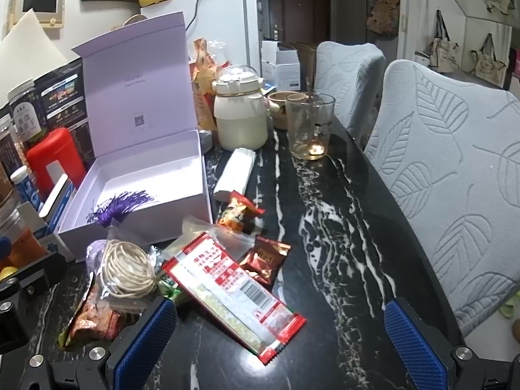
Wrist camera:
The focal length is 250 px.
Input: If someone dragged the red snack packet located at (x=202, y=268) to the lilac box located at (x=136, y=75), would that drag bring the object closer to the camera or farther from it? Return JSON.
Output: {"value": "farther"}
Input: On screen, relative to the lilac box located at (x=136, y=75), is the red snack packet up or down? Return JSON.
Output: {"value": "down"}
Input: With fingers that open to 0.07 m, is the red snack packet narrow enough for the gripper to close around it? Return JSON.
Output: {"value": true}
